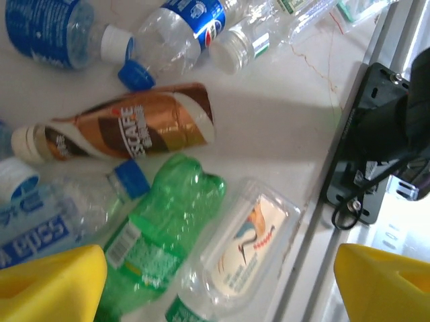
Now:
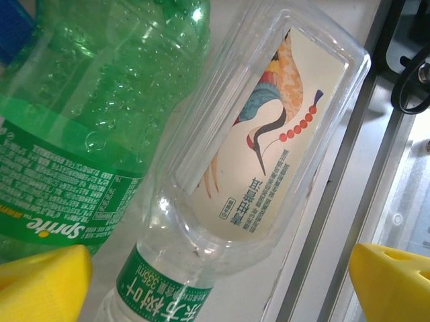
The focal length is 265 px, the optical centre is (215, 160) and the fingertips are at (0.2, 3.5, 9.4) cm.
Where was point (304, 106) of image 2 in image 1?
[266, 232]
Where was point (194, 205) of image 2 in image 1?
[212, 276]
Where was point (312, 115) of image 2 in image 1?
[269, 237]
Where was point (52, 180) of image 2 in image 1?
[155, 257]
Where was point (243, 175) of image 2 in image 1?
[235, 264]
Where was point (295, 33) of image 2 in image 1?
[262, 201]
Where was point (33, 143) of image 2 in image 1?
[151, 242]
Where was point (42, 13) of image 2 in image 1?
[155, 183]
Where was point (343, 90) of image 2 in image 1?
[285, 225]
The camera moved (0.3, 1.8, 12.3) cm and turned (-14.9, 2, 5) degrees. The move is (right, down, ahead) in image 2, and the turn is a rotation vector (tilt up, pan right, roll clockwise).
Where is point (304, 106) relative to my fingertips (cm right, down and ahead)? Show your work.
In image 1: (266, 232)
Lens distortion: small
Corrected for the turn = (266, 232) rotated by (14.9, -2, -5) degrees = (258, 157)
Parallax in y = 157 - 106 = 51 px
Pixels from centre = 157 - 160 = -3 px
Depth = (focal length × move down - pixels from centre × move ahead) / parallax = (265 × 1.8 - (-3) × 12.3) / 51 = (477 - (-36.9)) / 51 = 513.9 / 51 = 10.1 cm
Right of the camera = (x - centre x) × depth / focal length = (304 - 215) × 10.1 / 265 = 3.4 cm
Down from the camera = (y - centre y) × depth / focal length = (106 - 160) × 10.1 / 265 = -2.1 cm
Offset = (right, down, depth) - fingertips = (3.4, -2.1, 10.1) - (0.2, 3.5, 9.4) = (3.2, -5.6, 0.7) cm
Between the fingers? no
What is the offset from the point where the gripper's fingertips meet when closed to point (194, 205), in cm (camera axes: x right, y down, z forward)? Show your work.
In image 1: (212, 276)
Lens distortion: small, but there's too little parallax to triangulate reliably
Depth ≈ 9.4 cm
Right of the camera = (x - centre x) × depth / focal length = (194 - 215) × 9.4 / 265 = -0.7 cm
Down from the camera = (y - centre y) × depth / focal length = (205 - 160) × 9.4 / 265 = 1.6 cm
Offset = (right, down, depth) - fingertips = (-0.7, 1.6, 9.4) - (0.2, 3.5, 9.4) = (-0.9, -1.9, 0.0) cm
Between the fingers? maybe
